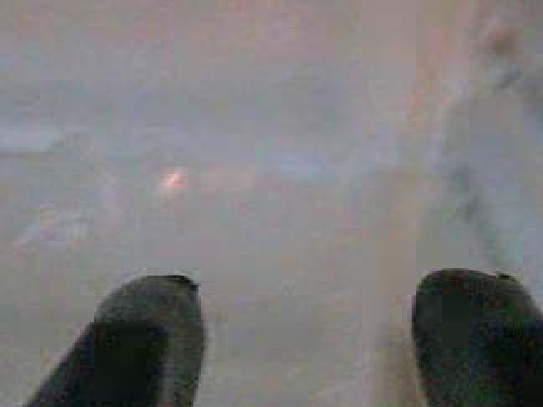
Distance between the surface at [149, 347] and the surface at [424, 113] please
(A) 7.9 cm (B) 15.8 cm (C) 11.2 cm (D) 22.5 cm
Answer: D
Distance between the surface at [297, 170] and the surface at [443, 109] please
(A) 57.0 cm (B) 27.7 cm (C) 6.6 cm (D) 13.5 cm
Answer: C
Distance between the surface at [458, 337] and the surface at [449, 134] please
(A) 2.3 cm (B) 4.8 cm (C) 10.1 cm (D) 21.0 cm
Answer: D
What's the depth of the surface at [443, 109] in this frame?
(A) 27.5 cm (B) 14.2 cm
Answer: A
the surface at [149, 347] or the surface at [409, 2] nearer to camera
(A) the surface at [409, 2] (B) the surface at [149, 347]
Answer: B
